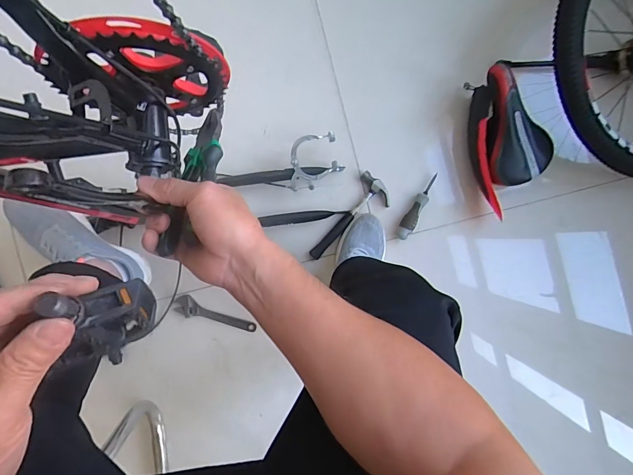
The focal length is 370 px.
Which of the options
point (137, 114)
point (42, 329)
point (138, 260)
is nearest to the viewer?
point (42, 329)

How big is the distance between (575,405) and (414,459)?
270.8cm

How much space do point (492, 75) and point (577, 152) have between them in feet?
1.005

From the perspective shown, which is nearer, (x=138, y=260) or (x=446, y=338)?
(x=446, y=338)

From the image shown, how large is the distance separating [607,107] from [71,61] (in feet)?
2.819

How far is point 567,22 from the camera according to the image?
2.214 feet

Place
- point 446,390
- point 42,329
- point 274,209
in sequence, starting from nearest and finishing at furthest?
point 42,329
point 446,390
point 274,209

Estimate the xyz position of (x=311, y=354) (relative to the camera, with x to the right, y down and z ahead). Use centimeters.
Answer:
(-0.4, 9.3, 29.7)

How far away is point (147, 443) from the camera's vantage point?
81.1 centimetres

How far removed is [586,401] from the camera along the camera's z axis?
6.933 feet

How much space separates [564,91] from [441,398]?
2.244 ft

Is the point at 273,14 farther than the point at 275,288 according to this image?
Yes

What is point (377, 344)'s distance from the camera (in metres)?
0.287

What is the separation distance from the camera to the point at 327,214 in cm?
82.6

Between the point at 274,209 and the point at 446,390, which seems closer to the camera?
the point at 446,390

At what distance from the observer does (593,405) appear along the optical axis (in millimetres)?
2070

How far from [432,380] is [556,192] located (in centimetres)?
179.3

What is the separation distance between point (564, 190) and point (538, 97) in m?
0.941

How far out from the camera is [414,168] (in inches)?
32.93

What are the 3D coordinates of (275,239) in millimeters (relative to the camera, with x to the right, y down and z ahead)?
(-92, 5, 842)

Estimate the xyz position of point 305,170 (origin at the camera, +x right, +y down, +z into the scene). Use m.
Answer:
(-0.022, -0.141, 0.794)

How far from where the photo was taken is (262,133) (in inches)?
34.46

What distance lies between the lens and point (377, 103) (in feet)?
2.835
